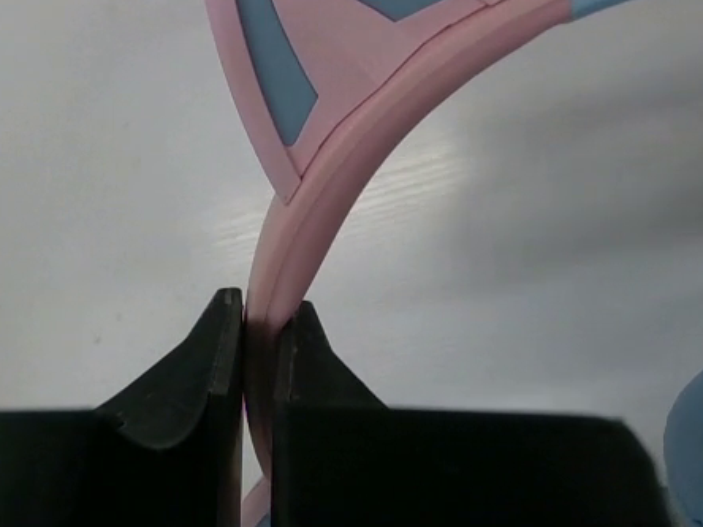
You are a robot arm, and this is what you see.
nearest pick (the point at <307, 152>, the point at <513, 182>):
point at <307, 152>
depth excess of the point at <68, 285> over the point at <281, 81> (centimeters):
32.9
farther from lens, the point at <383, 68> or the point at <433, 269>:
point at <433, 269>
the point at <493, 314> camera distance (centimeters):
37.1
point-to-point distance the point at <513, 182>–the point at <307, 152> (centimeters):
26.9
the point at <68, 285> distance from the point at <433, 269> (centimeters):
26.1
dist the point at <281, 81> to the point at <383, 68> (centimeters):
1.8
